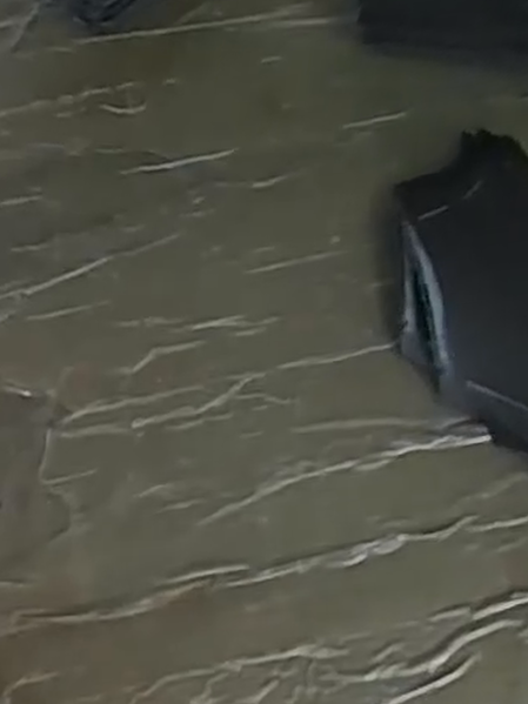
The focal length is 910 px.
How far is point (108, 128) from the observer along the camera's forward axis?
1.346ft

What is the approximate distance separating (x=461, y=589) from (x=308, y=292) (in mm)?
127

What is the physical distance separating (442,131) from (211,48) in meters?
0.12

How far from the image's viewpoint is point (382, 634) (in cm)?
30.1

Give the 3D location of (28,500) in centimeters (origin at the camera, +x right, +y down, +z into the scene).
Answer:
(-8.4, 5.2, 32.4)

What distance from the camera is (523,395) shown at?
330 millimetres

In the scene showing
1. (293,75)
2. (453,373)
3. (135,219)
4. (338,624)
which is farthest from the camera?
(293,75)

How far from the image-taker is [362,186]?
395 mm

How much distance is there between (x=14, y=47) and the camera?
0.44 meters

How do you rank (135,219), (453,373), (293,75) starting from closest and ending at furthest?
(453,373), (135,219), (293,75)

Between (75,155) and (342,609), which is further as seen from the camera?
(75,155)

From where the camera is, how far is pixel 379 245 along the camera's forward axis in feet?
1.23

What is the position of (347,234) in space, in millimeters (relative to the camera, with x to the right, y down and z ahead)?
(34, -49, 380)

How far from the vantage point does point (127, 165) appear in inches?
15.72

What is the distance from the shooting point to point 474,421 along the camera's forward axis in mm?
335

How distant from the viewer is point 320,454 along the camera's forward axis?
0.33 meters

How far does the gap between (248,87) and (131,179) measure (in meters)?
0.07

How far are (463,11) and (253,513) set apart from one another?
0.24 meters

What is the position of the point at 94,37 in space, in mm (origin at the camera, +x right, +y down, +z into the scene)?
(-83, -155, 438)

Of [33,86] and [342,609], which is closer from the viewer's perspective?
[342,609]

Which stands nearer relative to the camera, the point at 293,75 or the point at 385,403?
the point at 385,403

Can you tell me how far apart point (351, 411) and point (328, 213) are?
9.3cm

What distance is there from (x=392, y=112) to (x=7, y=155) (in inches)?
6.92
